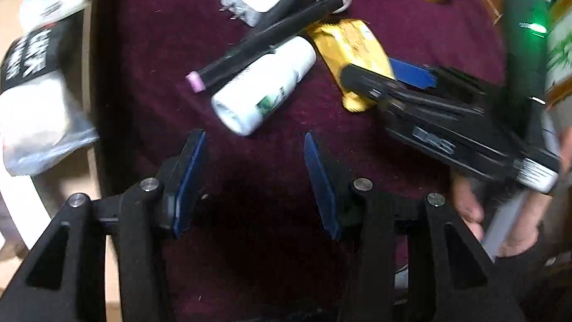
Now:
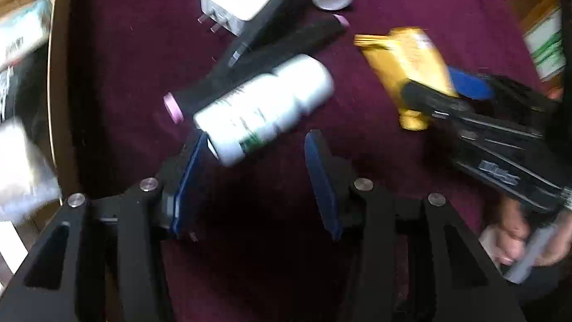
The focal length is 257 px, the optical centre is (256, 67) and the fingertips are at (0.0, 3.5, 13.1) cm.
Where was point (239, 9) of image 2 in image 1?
[257, 3]
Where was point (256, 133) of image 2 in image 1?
[269, 100]
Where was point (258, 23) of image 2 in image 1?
[272, 16]
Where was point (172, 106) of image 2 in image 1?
[193, 80]
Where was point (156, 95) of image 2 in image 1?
[179, 69]
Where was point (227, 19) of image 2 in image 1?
[245, 11]
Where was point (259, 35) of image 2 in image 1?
[273, 25]
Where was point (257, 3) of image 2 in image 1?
[271, 1]
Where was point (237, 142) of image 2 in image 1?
[254, 107]
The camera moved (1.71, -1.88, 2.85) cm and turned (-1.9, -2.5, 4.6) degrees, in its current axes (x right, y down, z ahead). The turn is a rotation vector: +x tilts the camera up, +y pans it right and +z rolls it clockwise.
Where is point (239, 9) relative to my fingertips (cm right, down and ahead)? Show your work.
Same point in image 1: (257, 3)
Lens distortion: small
With the camera's turn undone = (257, 3) rotated by (1.9, 2.5, -4.6) degrees = (263, -6)
Disparity in x = 263 − 239 = 24 px
Pixels from centre = 263 − 256 = 7 px
Depth = (focal length × move right − pixels from centre × move ahead) ÷ disparity = (257 × 1.71 − 7 × 2.85) ÷ 24 = (439.47 − 19.95) ÷ 24 = 419.52 ÷ 24 = 17.5 cm
Right of the camera = (x − centre x) × depth ÷ focal length = (239 − 256) × 17.5 ÷ 257 = -1.2 cm
Down from the camera = (y − centre y) × depth ÷ focal length = (9 − 67) × 17.5 ÷ 257 = -3.9 cm
From the fingertips = (right, down, depth) − fingertips = (-1.2, -3.9, 17.5) − (0.0, 3.5, 13.1) = (-1.2, -7.4, 4.4) cm
Is that point where the fingertips would close? no
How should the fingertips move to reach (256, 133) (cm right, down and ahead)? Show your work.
Same point in image 1: (269, 100)
Lens distortion: small
With the camera's turn undone = (269, 100) rotated by (1.9, 2.5, -4.6) degrees = (282, 90)
Disparity in y = 90 − 133 = -43 px
Pixels from centre = 90 − 67 = 23 px
Depth = (focal length × move down − pixels from centre × move ahead) ÷ disparity = (257 × (-1.88) − 23 × 2.85) ÷ (-43) = (-483.16 − 65.55) ÷ (-43) = -548.71 ÷ (-43) = 12.8 cm
Right of the camera = (x − centre x) × depth ÷ focal length = (256 − 256) × 12.8 ÷ 257 = 0.0 cm
Down from the camera = (y − centre y) × depth ÷ focal length = (133 − 67) × 12.8 ÷ 257 = 3.3 cm
From the fingertips = (right, down, depth) − fingertips = (0.0, 3.3, 12.8) − (0.0, 3.5, 13.1) = (0.0, -0.2, -0.3) cm
Is that point where the fingertips would close? yes
